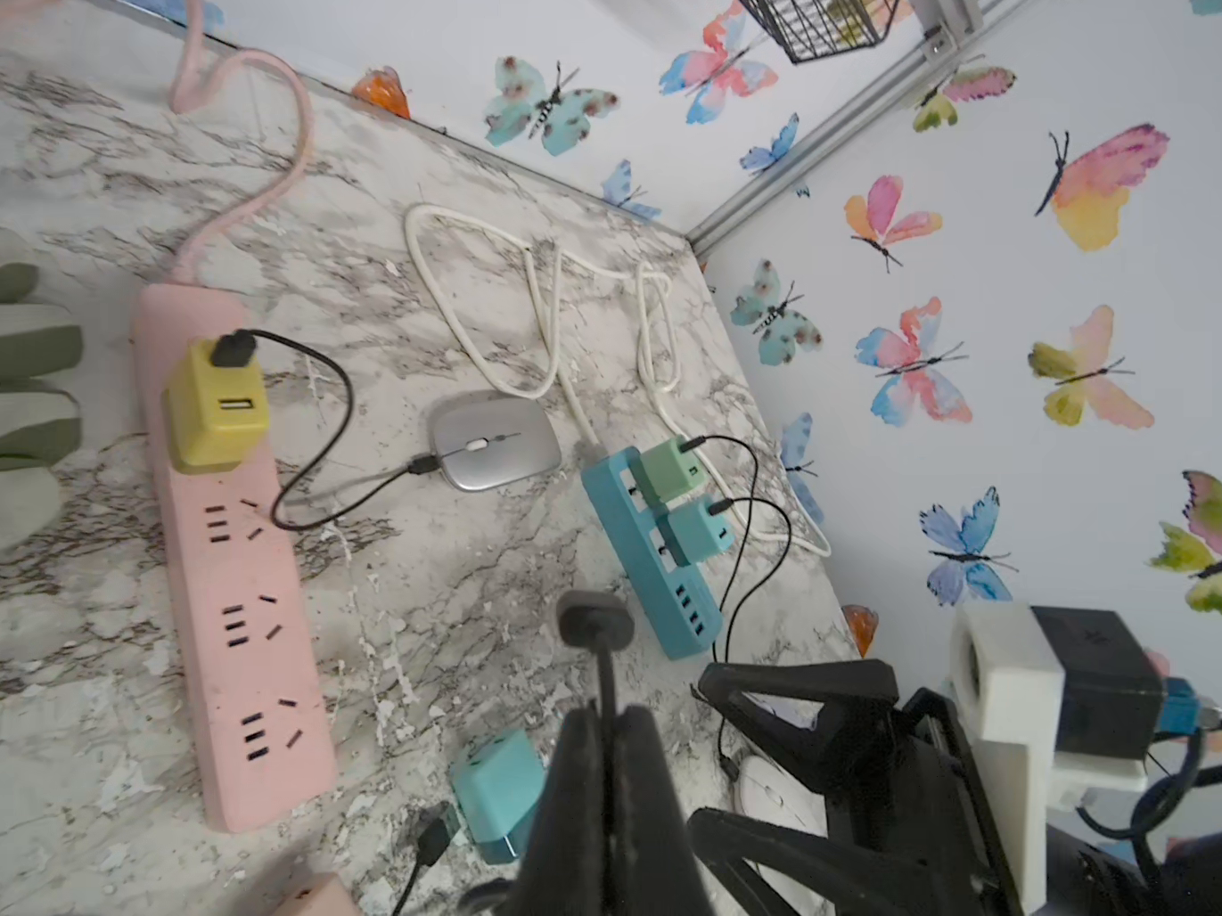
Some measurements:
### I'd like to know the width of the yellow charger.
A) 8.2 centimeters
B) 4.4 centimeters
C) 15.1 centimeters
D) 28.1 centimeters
B)

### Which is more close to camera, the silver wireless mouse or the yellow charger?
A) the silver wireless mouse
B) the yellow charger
B)

